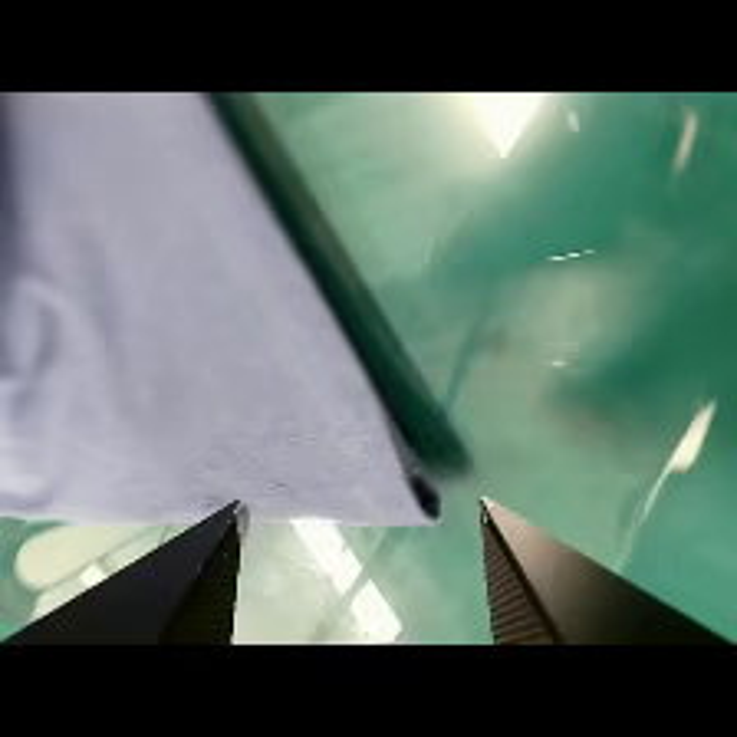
How far back is the point at x=113, y=156 relative to the point at x=600, y=123, as seen by the camera in centimeters? Use a full sentence.
Measured from the camera, the point at x=113, y=156 sits behind the point at x=600, y=123 by 5.2 cm.
Work out how far the point at x=261, y=225 is from the camera's viewpoint. Report lengths in centimeters. Use a full sentence.
The point at x=261, y=225 is at a depth of 16.5 cm.
how far away is the point at x=432, y=123 from the point at x=261, y=225
Report lengths in centimeters. Use a full sentence.
The direct distance between the point at x=261, y=225 and the point at x=432, y=123 works out to 4.7 cm.
The point at x=396, y=534: less than 50 cm from camera? Yes or no?
yes
For this photo, is the point at x=435, y=577 or the point at x=432, y=123 closer to the camera? Use a full sentence.
From the camera's viewpoint, the closer of the point at x=435, y=577 and the point at x=432, y=123 is the point at x=432, y=123.
Guess how far the point at x=445, y=231 is from the lens. Report lengths in centimeters. Use a full sentence.
The estimated depth of the point at x=445, y=231 from the camera is 14.5 cm.
